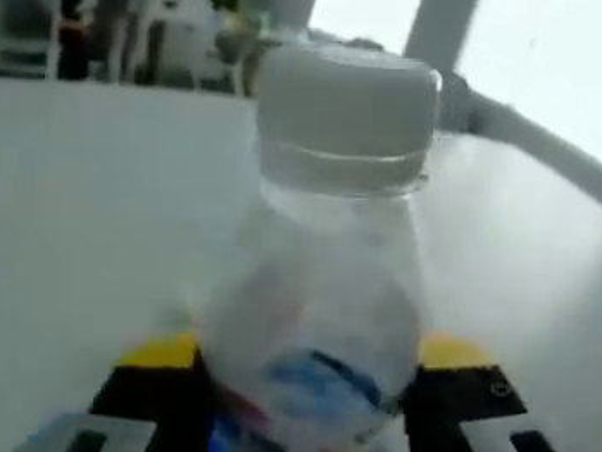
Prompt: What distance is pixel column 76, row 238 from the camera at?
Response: 13.3 in

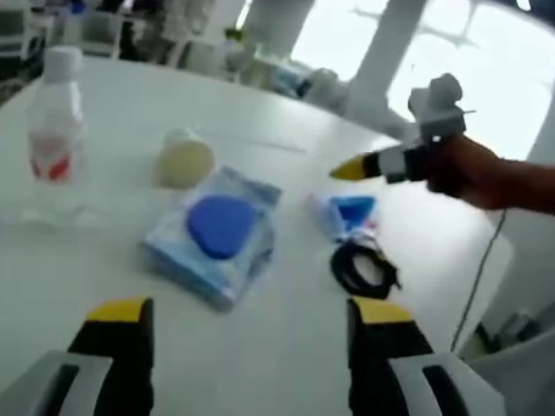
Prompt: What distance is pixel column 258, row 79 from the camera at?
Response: 107.7 in

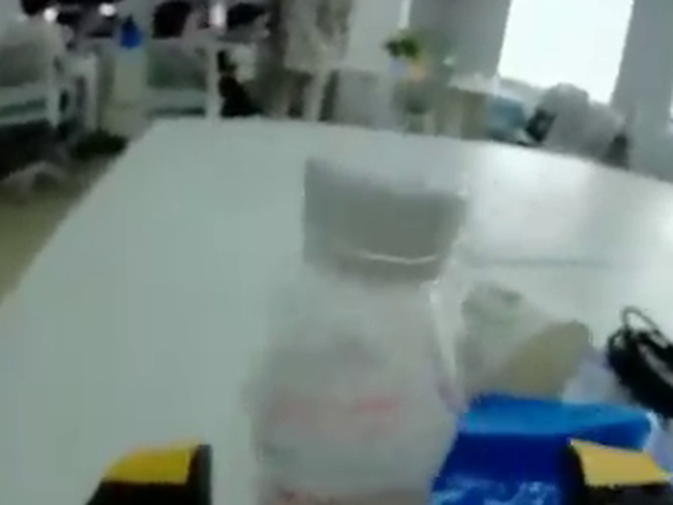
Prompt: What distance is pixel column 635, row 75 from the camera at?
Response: 91.0 in

